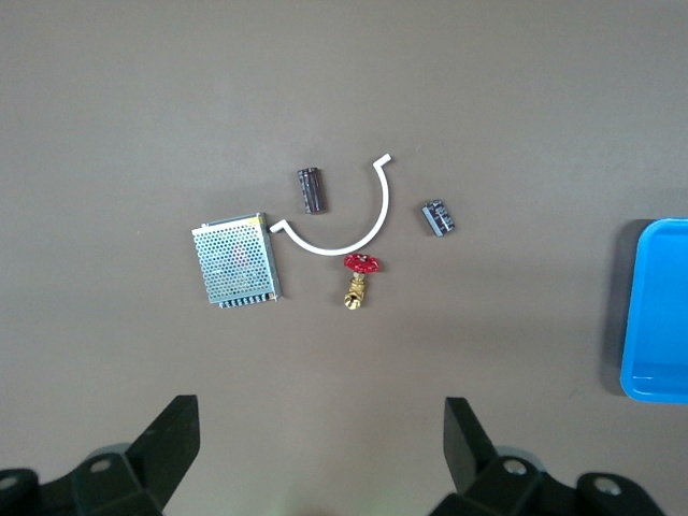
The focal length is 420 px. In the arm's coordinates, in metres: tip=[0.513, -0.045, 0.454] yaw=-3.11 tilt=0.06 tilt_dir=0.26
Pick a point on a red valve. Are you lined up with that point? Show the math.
Red valve: pixel (363, 263)
Going straight down, the gripper lands at: (357, 275)
Gap right in the image ≈ 0.011 m
Gap up in the image ≈ 0.018 m
Image right, in the arm's axes = (cos(yaw), sin(yaw)) = (cos(-3.11), sin(-3.11)) = (-1.000, -0.032)
Image up, in the arm's axes = (-sin(yaw), cos(yaw)) = (0.032, -1.000)
Move = gap right * image right + gap up * image up = 0.011 * (-1.000, -0.032) + 0.018 * (0.032, -1.000) = (-0.010, -0.018) m
Goal = tip + move = (0.513, -0.045) + (-0.010, -0.018) = (0.503, -0.063) m
Length of the move = sqrt((-0.010)^2 + (-0.018)^2) = 0.021 m
Lined up (within 0.02 m)? 0.021 >= 0.02, so no
